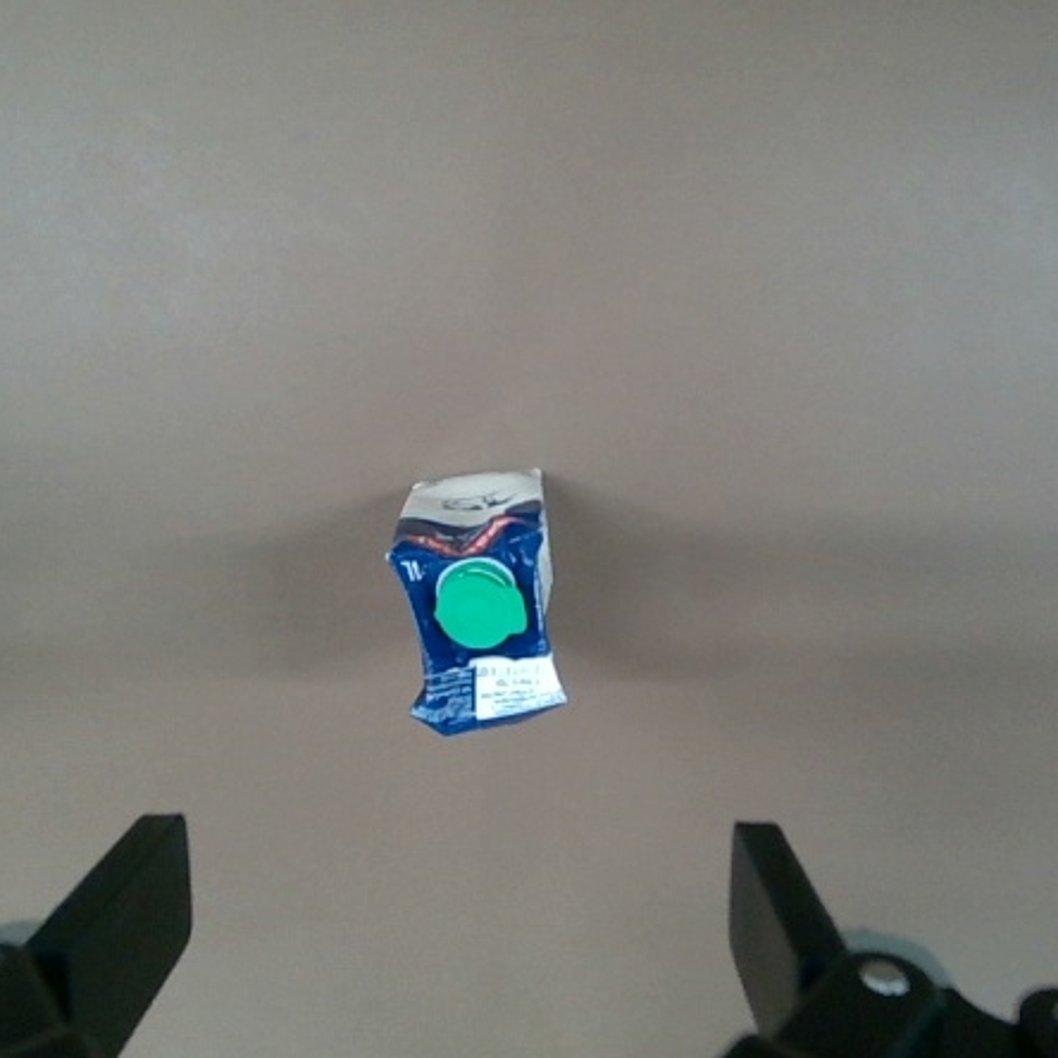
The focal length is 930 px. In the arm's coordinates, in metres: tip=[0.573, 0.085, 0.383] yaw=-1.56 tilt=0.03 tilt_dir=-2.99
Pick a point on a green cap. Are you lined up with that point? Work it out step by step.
Green cap: pixel (480, 606)
Going straight down, the gripper lands at: (494, 598)
Offset right in the picture ≈ -0.005 m
Offset up in the picture ≈ -0.004 m
Picture right, in the arm's axes = (cos(yaw), sin(yaw)) = (cos(-1.56), sin(-1.56)) = (0.011, -1.000)
Picture up, in the arm's axes = (-sin(yaw), cos(yaw)) = (1.000, 0.011)
Move = offset right × picture right + offset up × picture up = -0.005 × (0.011, -1.000) + (-0.004) × (1.000, 0.011) = (-0.004, 0.005) m
Target = tip + move = (0.573, 0.085) + (-0.004, 0.005) = (0.569, 0.090) m
Length of the move = √((-0.004)² + 0.005²) = 0.006 m
Lined up (within 0.02 m)? 0.006 < 0.02, so yes
